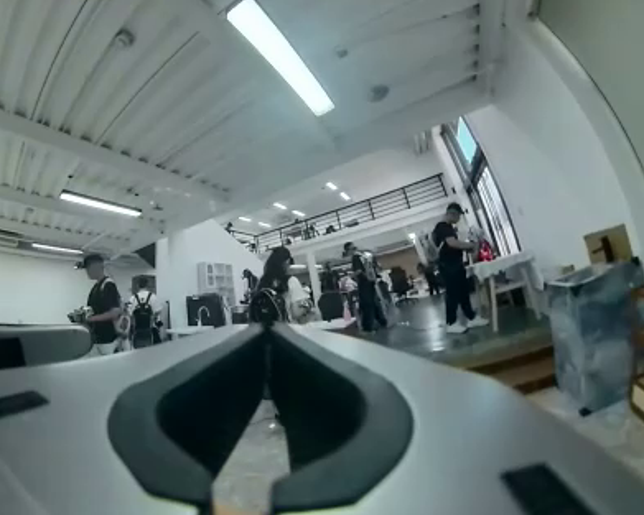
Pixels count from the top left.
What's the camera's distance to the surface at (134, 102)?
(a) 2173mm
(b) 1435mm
(b)
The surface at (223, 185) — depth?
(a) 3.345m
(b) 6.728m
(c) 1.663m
(a)
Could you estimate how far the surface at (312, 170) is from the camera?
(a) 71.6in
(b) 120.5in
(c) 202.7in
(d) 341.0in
(b)
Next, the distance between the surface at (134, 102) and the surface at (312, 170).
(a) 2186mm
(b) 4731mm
(a)
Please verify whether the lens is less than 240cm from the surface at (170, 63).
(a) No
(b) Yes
(b)
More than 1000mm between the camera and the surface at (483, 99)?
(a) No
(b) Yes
(b)
